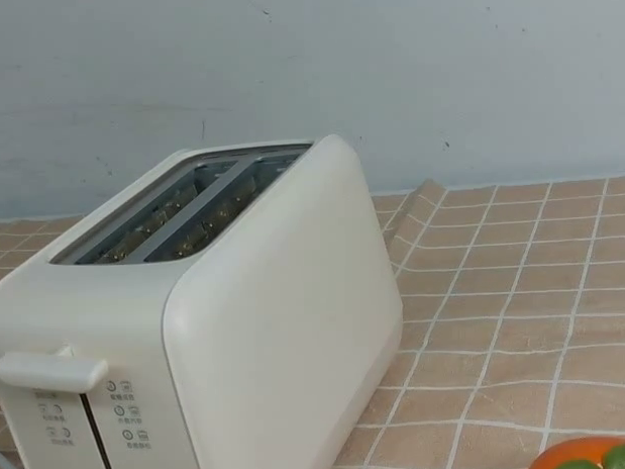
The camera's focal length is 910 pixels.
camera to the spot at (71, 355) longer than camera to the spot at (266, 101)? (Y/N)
N

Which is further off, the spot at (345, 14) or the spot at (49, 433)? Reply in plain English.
My answer is the spot at (345, 14).

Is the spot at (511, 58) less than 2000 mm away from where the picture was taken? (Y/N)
Y

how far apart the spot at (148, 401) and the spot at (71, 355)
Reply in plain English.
I get 40 mm.

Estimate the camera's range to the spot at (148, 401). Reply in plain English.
It's about 401 mm away.

